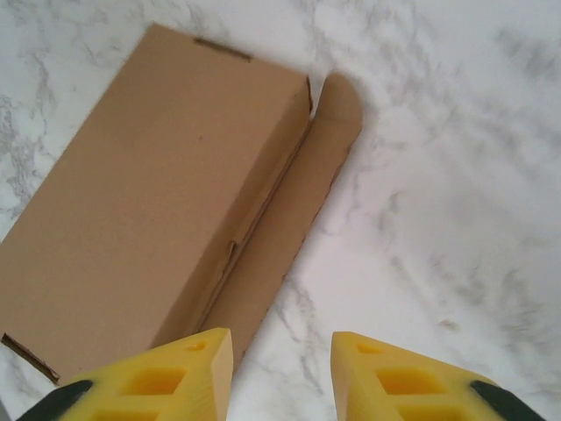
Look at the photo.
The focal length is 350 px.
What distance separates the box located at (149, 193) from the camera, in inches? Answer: 10.1 inches.
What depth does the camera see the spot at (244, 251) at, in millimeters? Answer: 287 millimeters.
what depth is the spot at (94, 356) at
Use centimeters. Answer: 23.1 centimeters.
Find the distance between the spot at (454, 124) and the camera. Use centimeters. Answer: 29.2 centimeters.
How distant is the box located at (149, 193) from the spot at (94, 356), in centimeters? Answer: 11.8 centimeters.
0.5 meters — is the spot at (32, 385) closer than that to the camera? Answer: Yes.
